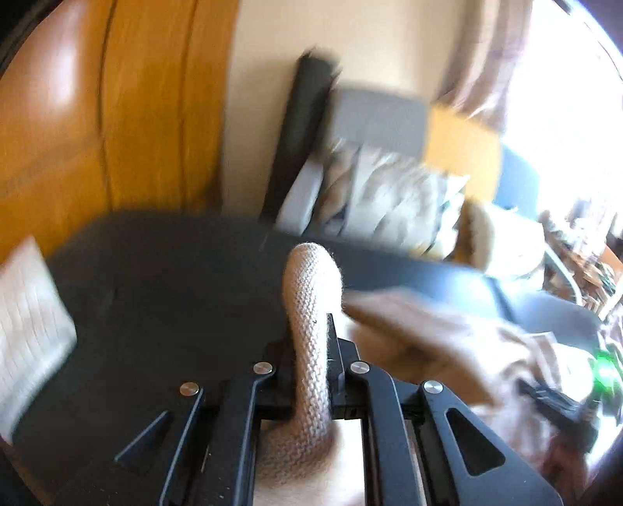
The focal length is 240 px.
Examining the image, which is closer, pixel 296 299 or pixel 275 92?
pixel 296 299

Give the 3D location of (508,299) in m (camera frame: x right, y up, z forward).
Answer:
(0.463, -0.092, 0.397)

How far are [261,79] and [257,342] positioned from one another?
3.746ft

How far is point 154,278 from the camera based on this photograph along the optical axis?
1.056 feet

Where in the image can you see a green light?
(603, 374)

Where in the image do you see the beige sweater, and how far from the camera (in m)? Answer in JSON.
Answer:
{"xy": [312, 296], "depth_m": 0.110}

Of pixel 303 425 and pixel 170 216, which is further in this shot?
pixel 170 216

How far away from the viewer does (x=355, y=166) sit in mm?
758

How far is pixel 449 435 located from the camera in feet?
0.139

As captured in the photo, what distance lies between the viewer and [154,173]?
2.166ft

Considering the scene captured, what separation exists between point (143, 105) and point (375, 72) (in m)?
0.955

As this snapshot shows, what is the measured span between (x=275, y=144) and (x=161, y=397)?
114.4 cm

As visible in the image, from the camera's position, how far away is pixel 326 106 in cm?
80.0

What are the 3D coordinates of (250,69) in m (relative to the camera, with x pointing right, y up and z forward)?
(-0.268, 0.908, 0.855)

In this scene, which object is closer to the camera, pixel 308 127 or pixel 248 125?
pixel 308 127

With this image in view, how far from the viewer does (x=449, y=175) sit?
0.771 meters

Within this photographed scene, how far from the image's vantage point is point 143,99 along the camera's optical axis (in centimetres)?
46.6

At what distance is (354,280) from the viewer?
381 millimetres

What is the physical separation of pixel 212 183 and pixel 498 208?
1.405m
